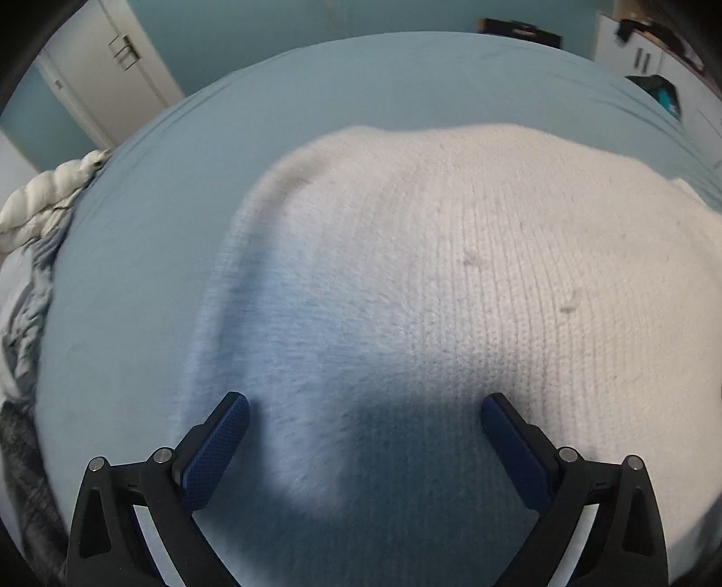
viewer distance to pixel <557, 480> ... 5.3 centimetres
